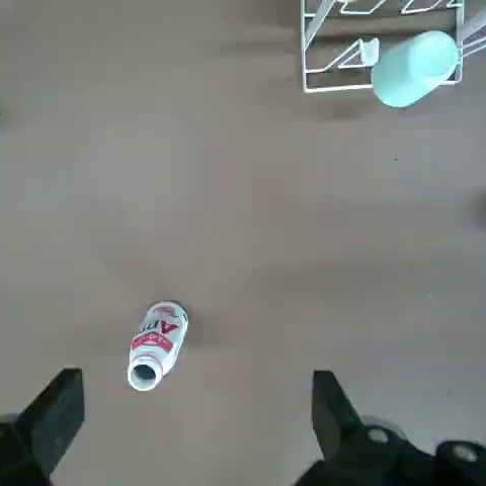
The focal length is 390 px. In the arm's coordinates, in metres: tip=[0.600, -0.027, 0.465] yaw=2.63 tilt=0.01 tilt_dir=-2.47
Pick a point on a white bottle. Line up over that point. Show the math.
White bottle: at (155, 348)
Where the gripper would land: (220, 245)
Gap right in the picture ≈ -0.076 m
Gap up in the picture ≈ -0.106 m
Picture right, in the arm's axes = (cos(yaw), sin(yaw)) = (cos(2.63), sin(2.63)) = (-0.872, 0.490)
Picture up, in the arm's axes = (-sin(yaw), cos(yaw)) = (-0.490, -0.872)
Move = gap right × picture right + gap up × picture up = -0.076 × (-0.872, 0.490) + (-0.106) × (-0.490, -0.872) = (0.118, 0.055) m
Goal = tip + move = (0.600, -0.027) + (0.118, 0.055) = (0.718, 0.028) m
Distance to move = √(0.118² + 0.055²) = 0.130 m
Already lined up (within 0.02 m)? 0.130 ≥ 0.02, so no
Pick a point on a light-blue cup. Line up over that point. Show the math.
Light-blue cup: at (420, 63)
Where the gripper would land: (220, 245)
Gap right in the picture ≈ 0.223 m
Gap up in the picture ≈ 0.218 m
Picture right, in the arm's axes = (cos(yaw), sin(yaw)) = (cos(2.63), sin(2.63)) = (-0.872, 0.490)
Picture up, in the arm's axes = (-sin(yaw), cos(yaw)) = (-0.490, -0.872)
Move = gap right × picture right + gap up × picture up = 0.223 × (-0.872, 0.490) + 0.218 × (-0.490, -0.872) = (-0.301, -0.081) m
Goal = tip + move = (0.600, -0.027) + (-0.301, -0.081) = (0.299, -0.108) m
Distance to move = √((-0.301)² + (-0.081)²) = 0.312 m
Already lined up (within 0.02 m)? 0.312 ≥ 0.02, so no
